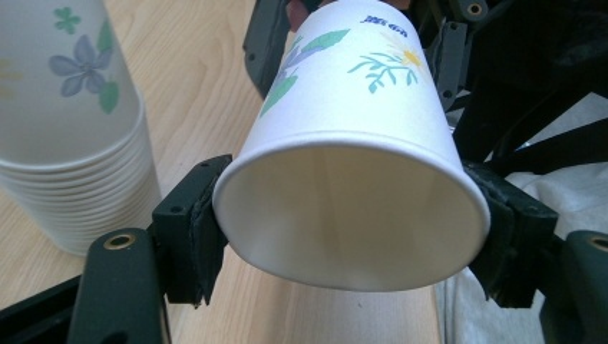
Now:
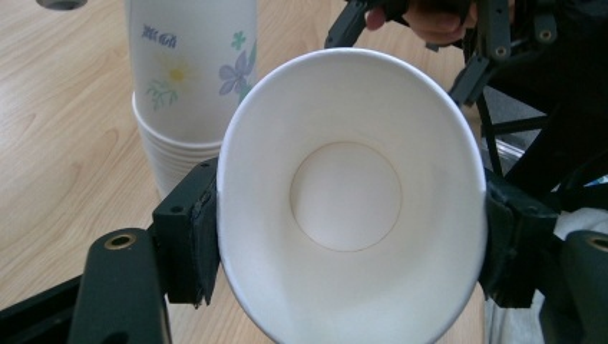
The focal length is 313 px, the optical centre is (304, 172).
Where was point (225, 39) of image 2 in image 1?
[41, 18]
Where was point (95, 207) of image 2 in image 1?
out of view
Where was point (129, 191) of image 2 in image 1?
[2, 235]
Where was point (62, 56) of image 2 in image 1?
out of view
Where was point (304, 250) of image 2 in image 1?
hidden
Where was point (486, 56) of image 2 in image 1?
moved
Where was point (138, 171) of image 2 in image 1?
[15, 208]
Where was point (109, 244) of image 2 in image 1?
on the gripper
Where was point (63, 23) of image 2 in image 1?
out of view
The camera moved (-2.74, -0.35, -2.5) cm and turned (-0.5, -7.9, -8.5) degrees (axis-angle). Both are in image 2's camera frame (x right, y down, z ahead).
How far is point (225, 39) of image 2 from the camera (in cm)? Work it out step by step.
Match in image 1: (41, 18)
Lens distortion: small
Without the rotation = (41, 18) rotated by (0.5, 7.9, 8.5) degrees = (129, -2)
Disparity in x = 129 - 225 = -96 px
Pixels from centre = 129 - 304 = -175 px
Depth = (focal length * move right - pixels from centre * move ahead) / disparity = (313 * (-2.74) - (-175) * (-2.5)) / (-96) = (-857.62 - 437.5) / (-96) = -1295.12 / (-96) = 13.5 cm
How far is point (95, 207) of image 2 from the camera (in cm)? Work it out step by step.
Match in image 1: out of view, so can't triangulate
Estimated depth ~ 23.3 cm
